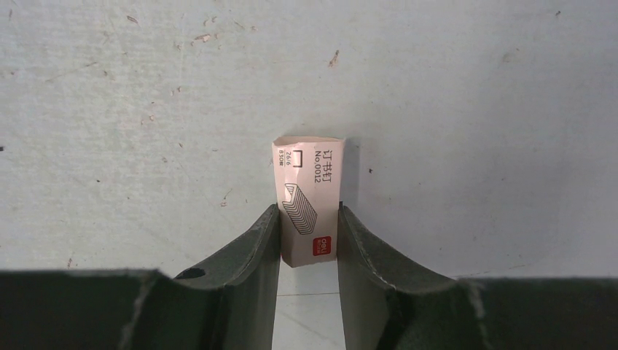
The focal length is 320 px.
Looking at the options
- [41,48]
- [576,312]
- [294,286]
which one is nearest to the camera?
[576,312]

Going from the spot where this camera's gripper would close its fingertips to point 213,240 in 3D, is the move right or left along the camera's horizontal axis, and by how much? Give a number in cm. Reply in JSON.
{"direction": "left", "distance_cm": 4.8}

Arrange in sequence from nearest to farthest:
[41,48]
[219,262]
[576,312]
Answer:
[576,312]
[219,262]
[41,48]

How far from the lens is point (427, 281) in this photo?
0.067 m

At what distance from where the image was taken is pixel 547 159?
153 mm

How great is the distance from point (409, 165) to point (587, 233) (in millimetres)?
108

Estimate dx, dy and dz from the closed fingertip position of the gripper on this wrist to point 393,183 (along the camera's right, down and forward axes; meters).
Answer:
(0.041, -0.013, 0.004)

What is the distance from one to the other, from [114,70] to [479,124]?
165 mm

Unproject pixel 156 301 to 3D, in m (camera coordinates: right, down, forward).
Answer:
(-0.016, 0.013, 0.033)

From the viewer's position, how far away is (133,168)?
0.145m

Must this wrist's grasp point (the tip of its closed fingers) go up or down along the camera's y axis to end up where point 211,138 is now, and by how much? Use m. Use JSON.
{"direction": "up", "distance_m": 0.033}

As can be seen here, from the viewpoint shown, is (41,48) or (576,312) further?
(41,48)

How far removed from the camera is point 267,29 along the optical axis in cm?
13.0

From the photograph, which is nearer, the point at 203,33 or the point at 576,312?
the point at 576,312

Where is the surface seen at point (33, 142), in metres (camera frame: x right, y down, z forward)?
(-0.125, -0.015, 0.139)

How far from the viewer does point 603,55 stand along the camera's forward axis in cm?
14.0

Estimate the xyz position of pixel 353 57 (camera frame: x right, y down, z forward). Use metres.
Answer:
(0.018, -0.051, 0.135)

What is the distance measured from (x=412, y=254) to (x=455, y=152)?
0.058 meters

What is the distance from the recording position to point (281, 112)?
0.462 feet

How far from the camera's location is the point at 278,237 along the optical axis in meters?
0.126

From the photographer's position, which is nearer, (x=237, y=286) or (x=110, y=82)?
(x=237, y=286)

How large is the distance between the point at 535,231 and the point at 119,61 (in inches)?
8.53

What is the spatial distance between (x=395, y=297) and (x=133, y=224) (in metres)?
0.147

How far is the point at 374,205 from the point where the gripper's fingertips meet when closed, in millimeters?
33

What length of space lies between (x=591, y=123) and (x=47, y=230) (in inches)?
10.57

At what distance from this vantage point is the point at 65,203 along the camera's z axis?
0.487 feet

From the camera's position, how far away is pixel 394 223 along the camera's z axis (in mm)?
160
